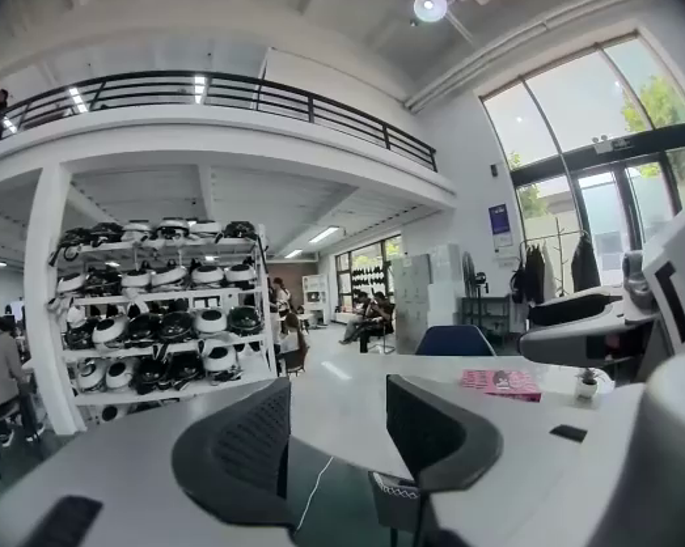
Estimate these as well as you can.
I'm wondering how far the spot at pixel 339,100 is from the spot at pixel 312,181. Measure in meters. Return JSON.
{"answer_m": 1.58}

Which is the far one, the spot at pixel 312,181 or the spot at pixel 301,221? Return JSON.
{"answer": "spot at pixel 301,221"}

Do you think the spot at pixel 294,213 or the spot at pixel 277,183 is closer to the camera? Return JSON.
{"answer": "spot at pixel 277,183"}

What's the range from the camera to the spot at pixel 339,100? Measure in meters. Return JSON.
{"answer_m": 2.67}

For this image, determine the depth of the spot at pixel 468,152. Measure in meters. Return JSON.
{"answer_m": 3.02}

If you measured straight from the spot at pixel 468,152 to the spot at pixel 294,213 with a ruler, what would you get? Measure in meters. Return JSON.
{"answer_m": 3.52}

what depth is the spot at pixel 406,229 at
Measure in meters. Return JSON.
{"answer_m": 4.38}

